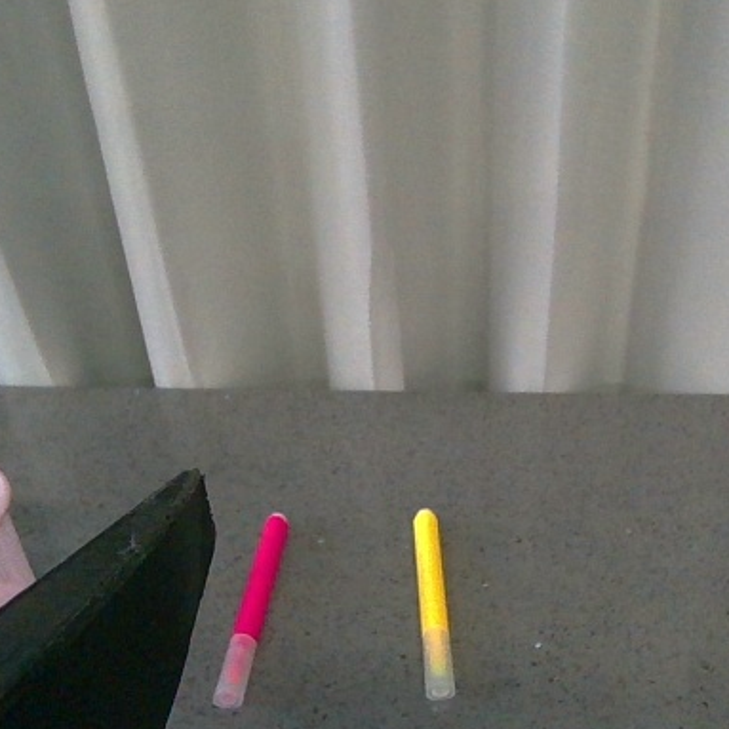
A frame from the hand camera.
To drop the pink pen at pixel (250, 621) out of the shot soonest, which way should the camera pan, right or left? right
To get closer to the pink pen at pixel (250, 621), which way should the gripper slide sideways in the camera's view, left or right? left
